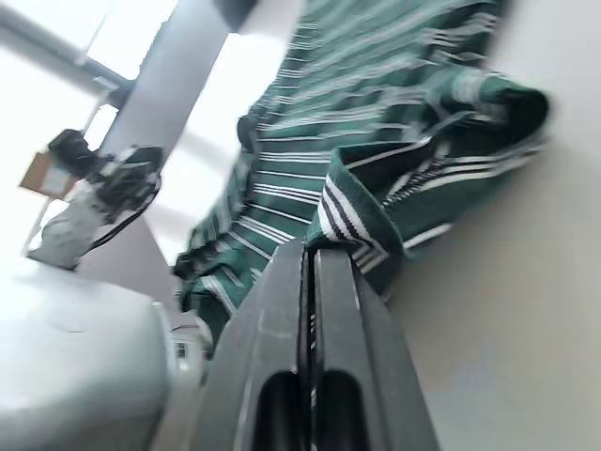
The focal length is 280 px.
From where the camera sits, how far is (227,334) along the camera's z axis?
2.39 inches

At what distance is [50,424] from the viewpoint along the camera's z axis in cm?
15.3

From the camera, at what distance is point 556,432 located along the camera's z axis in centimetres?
9.2

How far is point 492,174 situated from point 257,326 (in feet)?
0.400

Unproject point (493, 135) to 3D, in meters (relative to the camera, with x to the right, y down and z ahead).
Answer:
(0.085, -0.045, 0.128)

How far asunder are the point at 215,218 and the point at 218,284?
11.5cm

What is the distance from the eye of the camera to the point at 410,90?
172 mm

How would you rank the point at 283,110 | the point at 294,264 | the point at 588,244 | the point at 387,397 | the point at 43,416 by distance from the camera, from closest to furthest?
the point at 387,397 < the point at 294,264 < the point at 588,244 < the point at 43,416 < the point at 283,110

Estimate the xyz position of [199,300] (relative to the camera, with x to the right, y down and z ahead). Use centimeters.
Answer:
(-9.5, 5.7, 25.8)

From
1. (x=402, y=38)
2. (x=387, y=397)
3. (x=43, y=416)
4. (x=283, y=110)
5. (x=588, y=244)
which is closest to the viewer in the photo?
(x=387, y=397)

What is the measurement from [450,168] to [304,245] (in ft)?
0.275

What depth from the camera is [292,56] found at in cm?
35.8

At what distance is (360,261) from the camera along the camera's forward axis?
3.32 inches

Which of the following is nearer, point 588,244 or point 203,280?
point 588,244

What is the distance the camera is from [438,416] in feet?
0.390

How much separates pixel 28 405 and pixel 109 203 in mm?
298

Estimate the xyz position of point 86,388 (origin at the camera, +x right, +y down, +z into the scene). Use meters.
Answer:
(-0.134, 0.093, 0.174)

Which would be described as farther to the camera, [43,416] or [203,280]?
[203,280]

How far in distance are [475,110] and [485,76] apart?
0.051 ft

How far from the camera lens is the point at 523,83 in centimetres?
13.8

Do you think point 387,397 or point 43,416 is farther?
point 43,416

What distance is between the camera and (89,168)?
1.246 feet

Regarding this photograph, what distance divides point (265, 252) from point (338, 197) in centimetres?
16.1
